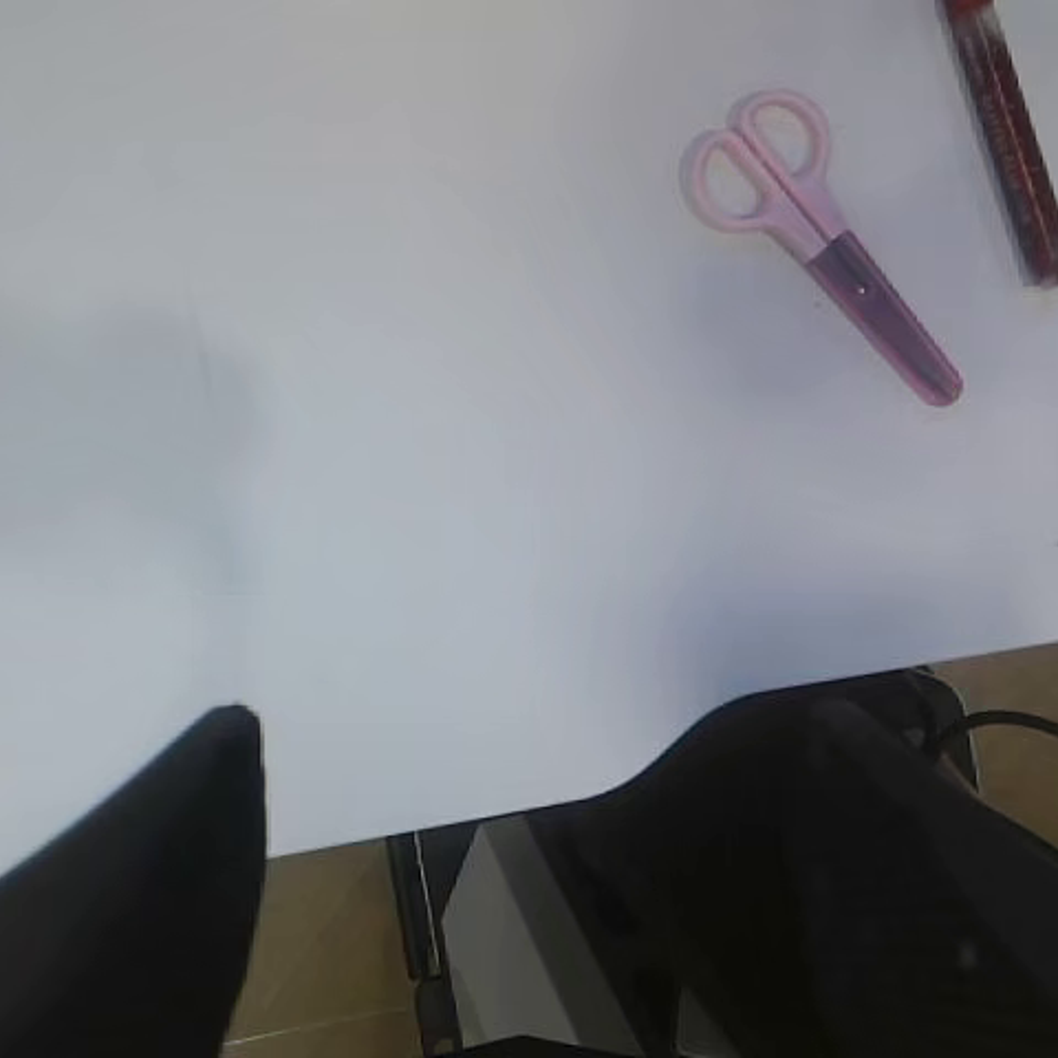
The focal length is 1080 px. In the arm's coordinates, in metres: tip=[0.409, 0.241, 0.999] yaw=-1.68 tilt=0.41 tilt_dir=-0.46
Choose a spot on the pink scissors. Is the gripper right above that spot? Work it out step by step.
Pink scissors: pixel (821, 243)
Going straight down, the gripper lands at: (416, 602)
Gap right in the picture ≈ 0.137 m
Gap up in the picture ≈ 0.123 m
Picture right, in the arm's axes = (cos(yaw), sin(yaw)) = (cos(-1.68), sin(-1.68)) = (-0.109, -0.994)
Picture up, in the arm's axes = (-sin(yaw), cos(yaw)) = (0.994, -0.109)
Move = gap right × picture right + gap up × picture up = 0.137 × (-0.109, -0.994) + 0.123 × (0.994, -0.109) = (0.107, -0.150) m
Target = tip + move = (0.409, 0.241) + (0.107, -0.150) = (0.516, 0.091) m
Distance to move = √(0.107² + (-0.150)²) = 0.184 m
Lined up (within 0.02 m)? 0.184 ≥ 0.02, so no
